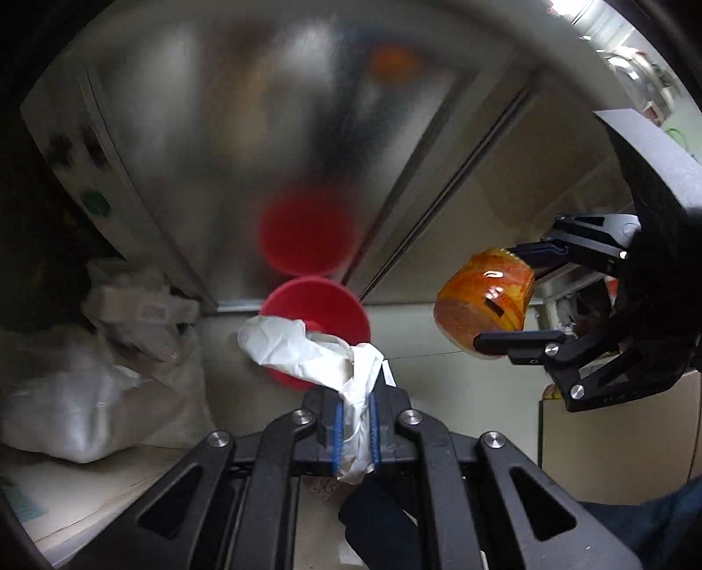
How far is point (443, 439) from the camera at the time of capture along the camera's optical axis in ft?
0.212

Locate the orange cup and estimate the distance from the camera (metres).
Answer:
(485,307), 0.133 metres

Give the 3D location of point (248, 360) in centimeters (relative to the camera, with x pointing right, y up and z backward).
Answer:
(-26.2, -16.1, -60.7)

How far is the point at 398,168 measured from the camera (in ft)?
0.861

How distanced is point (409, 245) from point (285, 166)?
0.827 feet

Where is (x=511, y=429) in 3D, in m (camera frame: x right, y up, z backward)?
(0.553, -0.475, -0.741)

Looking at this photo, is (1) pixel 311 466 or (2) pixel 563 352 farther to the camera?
(2) pixel 563 352

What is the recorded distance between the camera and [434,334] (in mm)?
778

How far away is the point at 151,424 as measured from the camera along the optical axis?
337mm

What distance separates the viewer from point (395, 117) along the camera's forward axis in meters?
0.195

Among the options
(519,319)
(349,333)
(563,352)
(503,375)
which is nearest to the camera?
(563,352)

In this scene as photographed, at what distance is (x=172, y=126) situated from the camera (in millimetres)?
157

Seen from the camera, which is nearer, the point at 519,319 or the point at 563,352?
the point at 563,352

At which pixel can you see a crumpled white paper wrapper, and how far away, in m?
(307, 351), 0.118 m

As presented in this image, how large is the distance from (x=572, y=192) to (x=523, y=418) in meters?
0.833

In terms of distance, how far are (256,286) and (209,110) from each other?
412 millimetres

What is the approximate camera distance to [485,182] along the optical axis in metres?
0.282

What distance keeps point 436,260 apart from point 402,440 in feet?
1.515

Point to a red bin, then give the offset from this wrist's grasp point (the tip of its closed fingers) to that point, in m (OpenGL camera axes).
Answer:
(316, 316), offset (-0.093, -0.018, -0.518)

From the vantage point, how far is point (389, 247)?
435mm
